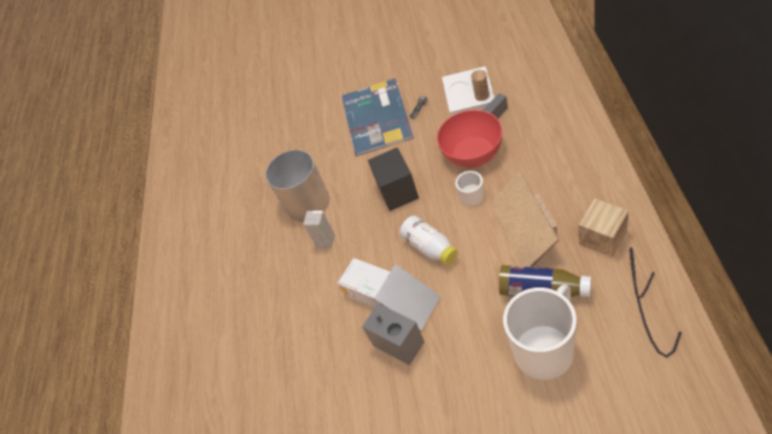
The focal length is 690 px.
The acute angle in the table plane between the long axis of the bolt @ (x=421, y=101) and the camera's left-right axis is 61°.
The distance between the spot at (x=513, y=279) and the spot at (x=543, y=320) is 75 millimeters.
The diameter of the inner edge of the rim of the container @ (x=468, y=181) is 40 millimeters.
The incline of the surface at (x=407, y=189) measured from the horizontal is 90°.
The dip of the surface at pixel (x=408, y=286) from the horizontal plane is 38°.
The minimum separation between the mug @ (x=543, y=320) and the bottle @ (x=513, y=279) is 12 millimeters.
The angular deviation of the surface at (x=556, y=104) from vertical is 90°.
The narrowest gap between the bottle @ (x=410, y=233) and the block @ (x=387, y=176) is 57 millimeters.
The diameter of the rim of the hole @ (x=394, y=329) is 22 millimeters.
